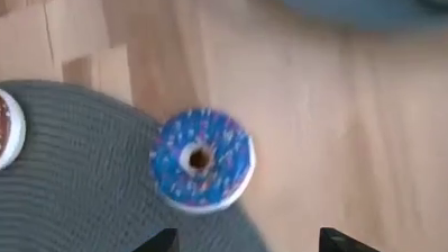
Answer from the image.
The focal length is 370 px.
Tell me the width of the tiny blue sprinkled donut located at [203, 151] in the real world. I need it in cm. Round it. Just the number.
5
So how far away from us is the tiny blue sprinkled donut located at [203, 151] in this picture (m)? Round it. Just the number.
0.17
